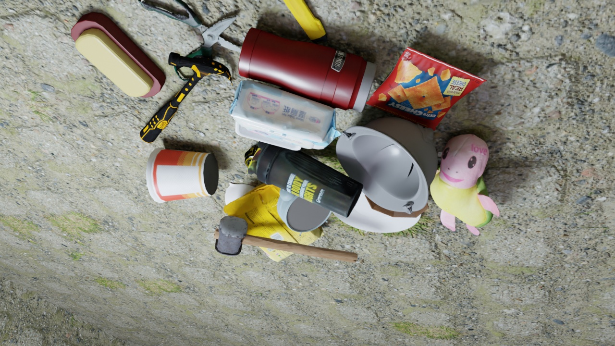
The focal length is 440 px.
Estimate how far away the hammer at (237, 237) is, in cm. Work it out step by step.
Opposite edges: (214, 247), (356, 254)
True size parallel to the image plane ≈ 31.9 cm
Size in pixels = sqrt((356 - 214)^2 + (254 - 247)^2) = 142 px
Depth = focal length * true size / size in pixels = 440 * 31.9 / 142 = 98.8 cm
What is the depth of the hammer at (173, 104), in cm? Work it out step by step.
Opposite edges: (140, 136), (227, 68)
True size parallel to the image plane ≈ 21.2 cm
Size in pixels = sqrt((227 - 140)^2 + (136 - 68)^2) = 110 px
Depth = focal length * true size / size in pixels = 440 * 21.2 / 110 = 84.8 cm
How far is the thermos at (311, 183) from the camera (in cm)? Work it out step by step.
Opposite edges: (246, 152), (357, 198)
True size parallel to the image plane ≈ 23.6 cm
Size in pixels = sqrt((357 - 246)^2 + (198 - 152)^2) = 120 px
Depth = focal length * true size / size in pixels = 440 * 23.6 / 120 = 86.5 cm
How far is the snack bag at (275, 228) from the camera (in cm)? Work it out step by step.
Opposite edges: (252, 189), (308, 245)
True size parallel to the image plane ≈ 18.8 cm
Size in pixels = sqrt((308 - 252)^2 + (245 - 189)^2) = 79 px
Depth = focal length * true size / size in pixels = 440 * 18.8 / 79 = 104.7 cm
